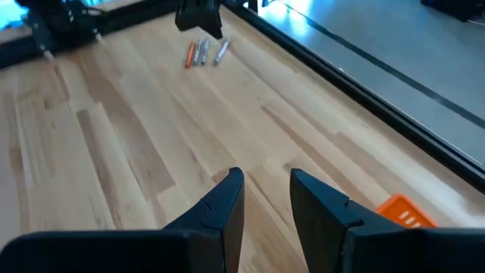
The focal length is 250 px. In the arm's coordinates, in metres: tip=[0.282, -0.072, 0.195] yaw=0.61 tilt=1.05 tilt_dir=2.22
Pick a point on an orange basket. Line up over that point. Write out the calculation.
Orange basket: pixel (398, 209)
Spot straight below the gripper: (269, 271)
Offset right in the image ≈ 0.141 m
Offset up in the image ≈ 0.052 m
Image right, in the arm's axes = (cos(yaw), sin(yaw)) = (cos(0.61), sin(0.61)) = (0.820, 0.573)
Image up, in the arm's axes = (-sin(yaw), cos(yaw)) = (-0.573, 0.820)
Move = offset right * image right + offset up * image up = 0.141 * (0.820, 0.573) + 0.052 * (-0.573, 0.820) = (0.086, 0.123) m
Goal = tip + move = (0.282, -0.072) + (0.086, 0.123) = (0.368, 0.051) m
Distance to move = sqrt(0.086^2 + 0.123^2) = 0.150 m
Lined up already (within 0.02 m)? 0.150 >= 0.02, so no
